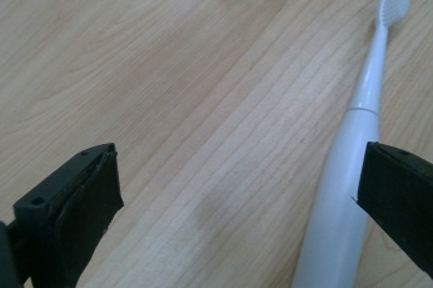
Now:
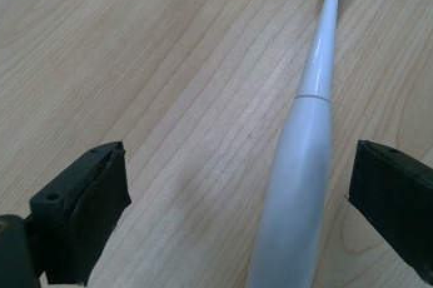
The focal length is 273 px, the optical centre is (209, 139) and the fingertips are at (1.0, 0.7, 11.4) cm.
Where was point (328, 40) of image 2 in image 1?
[377, 64]
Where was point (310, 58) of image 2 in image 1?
[361, 77]
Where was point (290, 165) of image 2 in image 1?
[340, 168]
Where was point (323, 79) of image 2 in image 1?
[373, 95]
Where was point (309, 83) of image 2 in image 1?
[360, 98]
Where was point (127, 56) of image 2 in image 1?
[196, 66]
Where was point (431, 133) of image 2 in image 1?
out of view
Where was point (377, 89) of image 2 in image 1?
[419, 109]
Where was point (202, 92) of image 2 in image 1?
[262, 100]
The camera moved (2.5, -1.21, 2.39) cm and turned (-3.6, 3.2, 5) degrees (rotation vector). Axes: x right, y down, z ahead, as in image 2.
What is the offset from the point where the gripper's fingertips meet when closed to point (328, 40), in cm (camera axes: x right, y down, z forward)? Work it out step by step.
In image 1: (377, 64)
Lens distortion: small
With the camera's turn undone = (377, 64) rotated by (3.6, -3.2, -5) degrees = (352, 34)
Shift in x = 352 - 328 = 24 px
Pixels from centre = 352 - 209 = 143 px
Depth = (focal length × move right - pixels from centre × move ahead) / shift = (273 × 2.5 - 143 × 2.39) / 24 = (682.5 - 341.77) / 24 = 340.73 / 24 = 14.2 cm
Right of the camera = (x - centre x) × depth / focal length = (328 - 209) × 14.2 / 273 = 6.2 cm
Down from the camera = (y - centre y) × depth / focal length = (40 - 139) × 14.2 / 273 = -5.1 cm
From the fingertips = (right, down, depth) - fingertips = (6.2, -5.1, 14.2) - (1.0, 0.7, 11.4) = (5.2, -5.8, 2.8) cm
If I closed now, would that point be between the fingertips? no
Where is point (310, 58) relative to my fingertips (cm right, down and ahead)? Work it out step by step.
In image 1: (361, 77)
Lens distortion: small
With the camera's turn undone = (361, 77) rotated by (3.6, -3.2, -5) degrees = (338, 48)
Shift in x = 338 - 310 = 28 px
Pixels from centre = 338 - 209 = 129 px
Depth = (focal length × move right - pixels from centre × move ahead) / shift = (273 × 2.5 - 129 × 2.39) / 28 = (682.5 - 308.31) / 28 = 374.19 / 28 = 13.4 cm
Right of the camera = (x - centre x) × depth / focal length = (310 - 209) × 13.4 / 273 = 5.0 cm
Down from the camera = (y - centre y) × depth / focal length = (58 - 139) × 13.4 / 273 = -4.0 cm
From the fingertips = (right, down, depth) - fingertips = (5.0, -4.0, 13.4) - (1.0, 0.7, 11.4) = (4.0, -4.7, 2.0) cm
If I closed now, would that point be between the fingertips? no
